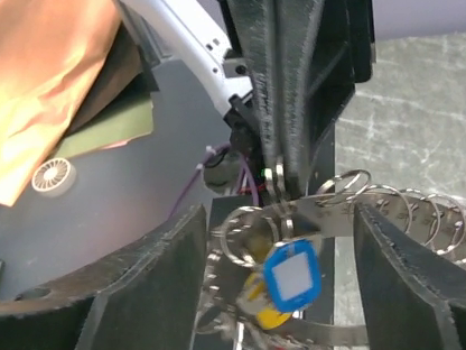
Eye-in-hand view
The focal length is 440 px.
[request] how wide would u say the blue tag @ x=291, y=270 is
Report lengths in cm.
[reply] Probably around 2.0 centimeters.
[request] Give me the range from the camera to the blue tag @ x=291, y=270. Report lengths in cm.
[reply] Somewhere near 15.7 centimeters.
